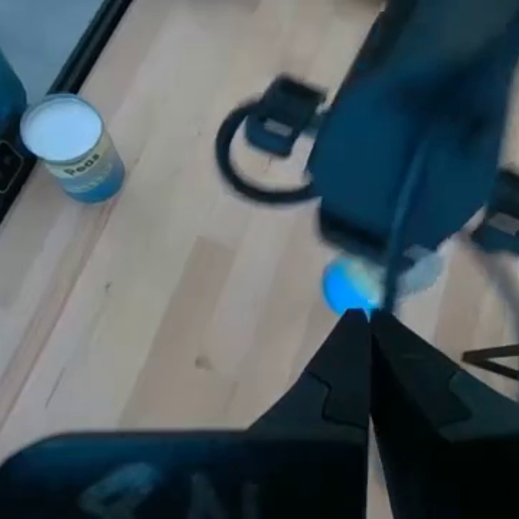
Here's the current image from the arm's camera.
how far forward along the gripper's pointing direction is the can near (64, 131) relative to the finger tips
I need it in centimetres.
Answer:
34 centimetres.
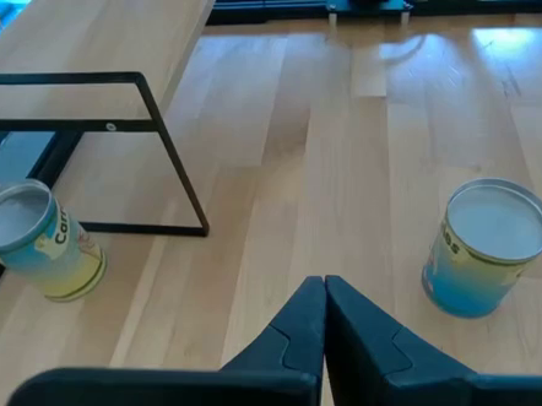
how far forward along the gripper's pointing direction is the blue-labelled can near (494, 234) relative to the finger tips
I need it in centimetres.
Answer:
15 centimetres.
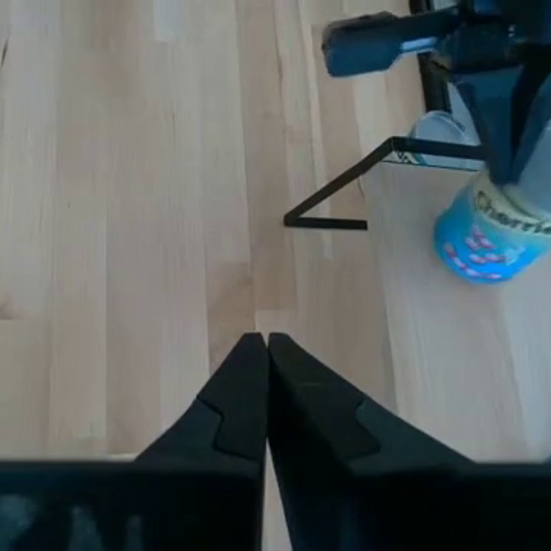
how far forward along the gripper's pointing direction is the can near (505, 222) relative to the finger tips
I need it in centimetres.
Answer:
20 centimetres.
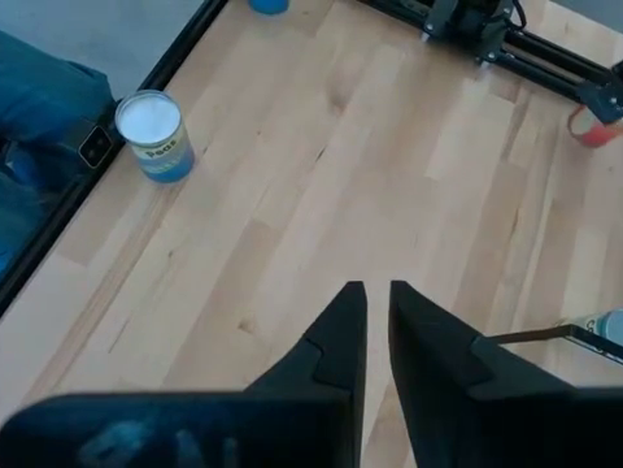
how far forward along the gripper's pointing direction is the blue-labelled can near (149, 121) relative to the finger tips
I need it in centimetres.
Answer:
38 centimetres.
